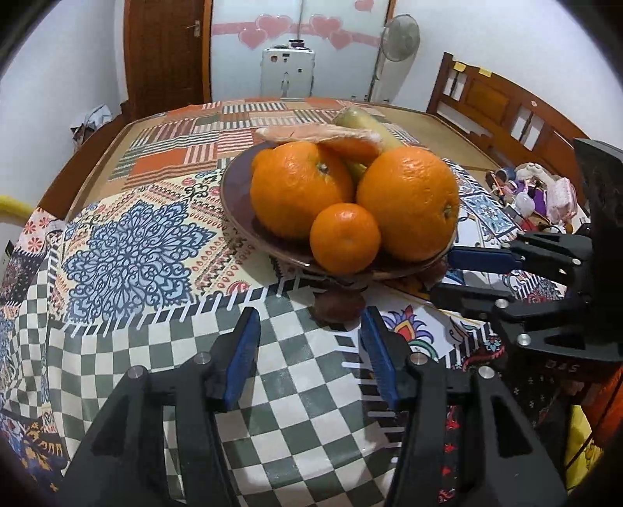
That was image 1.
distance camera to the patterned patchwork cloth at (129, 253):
15 cm.
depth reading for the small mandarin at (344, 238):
11 cm.
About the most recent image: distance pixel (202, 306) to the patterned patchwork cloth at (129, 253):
9 cm.
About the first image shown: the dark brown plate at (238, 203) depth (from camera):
16 cm.
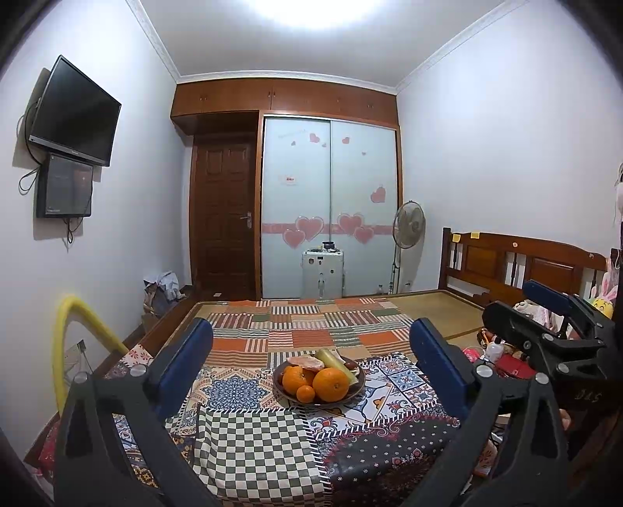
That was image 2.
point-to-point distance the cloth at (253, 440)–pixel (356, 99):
289 cm.
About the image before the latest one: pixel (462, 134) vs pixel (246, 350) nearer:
Pixel (246, 350).
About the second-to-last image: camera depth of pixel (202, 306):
13 cm.
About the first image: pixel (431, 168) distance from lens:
11 cm.
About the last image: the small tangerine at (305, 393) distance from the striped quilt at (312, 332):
77 cm.
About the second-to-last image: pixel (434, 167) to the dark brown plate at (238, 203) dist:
13 cm.
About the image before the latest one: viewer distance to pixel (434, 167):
11 cm.
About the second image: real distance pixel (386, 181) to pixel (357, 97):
104 cm.
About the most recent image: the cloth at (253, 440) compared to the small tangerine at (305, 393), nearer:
The cloth.
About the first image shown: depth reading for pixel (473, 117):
105 cm.
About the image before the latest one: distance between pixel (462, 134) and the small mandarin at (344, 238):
161 cm.
